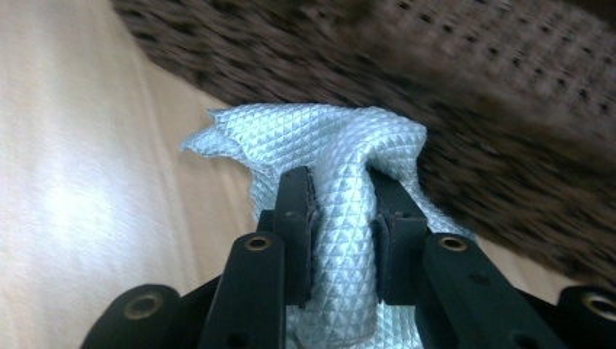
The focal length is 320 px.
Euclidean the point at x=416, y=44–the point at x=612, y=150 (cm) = 4.5
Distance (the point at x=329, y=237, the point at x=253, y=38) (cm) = 5.9
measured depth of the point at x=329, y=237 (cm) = 7.7
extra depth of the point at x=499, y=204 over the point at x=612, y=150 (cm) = 3.8
